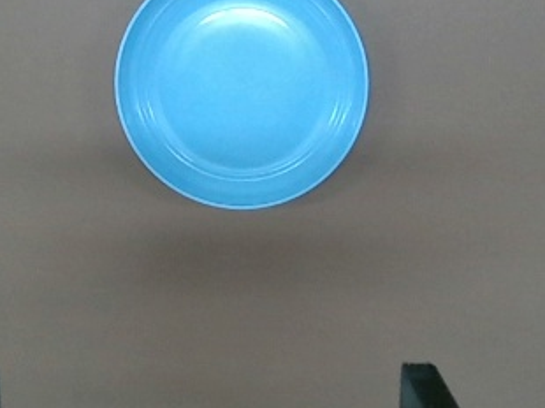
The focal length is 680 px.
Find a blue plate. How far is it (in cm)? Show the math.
Location: (241, 76)
Edges: (116, 83), (368, 83)
Apparent size = 368 - 116 = 252 px
Physical size ≈ 19.7 cm
Distance from the camera = focal length × physical size / apparent size = 680 × 19.7 / 252 = 53.2 cm
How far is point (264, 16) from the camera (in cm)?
54.0
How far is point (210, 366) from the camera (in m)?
0.596
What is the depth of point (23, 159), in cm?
57.1
